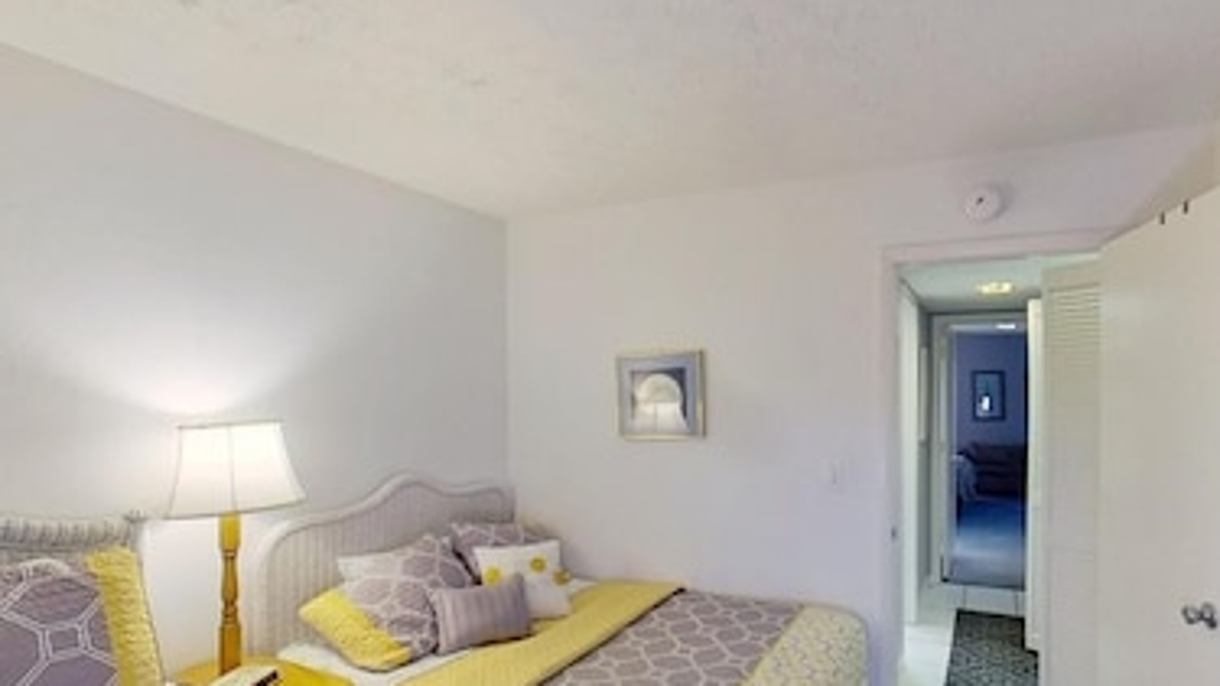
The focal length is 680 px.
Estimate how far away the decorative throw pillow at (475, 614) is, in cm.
236.5
